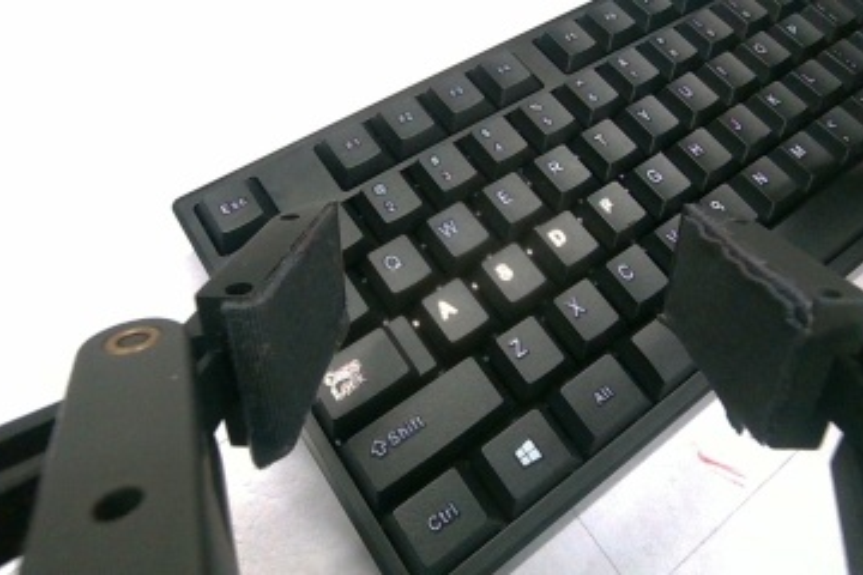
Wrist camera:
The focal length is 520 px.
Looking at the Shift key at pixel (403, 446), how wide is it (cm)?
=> 1.6cm.
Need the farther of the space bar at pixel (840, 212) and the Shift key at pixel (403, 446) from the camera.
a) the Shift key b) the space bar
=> b)
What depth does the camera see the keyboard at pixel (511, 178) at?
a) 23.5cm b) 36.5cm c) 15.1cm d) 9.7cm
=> c)
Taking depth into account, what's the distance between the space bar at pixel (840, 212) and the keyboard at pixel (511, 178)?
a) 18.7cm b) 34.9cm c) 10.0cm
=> c)
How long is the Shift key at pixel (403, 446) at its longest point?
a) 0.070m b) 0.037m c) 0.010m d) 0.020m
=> b)
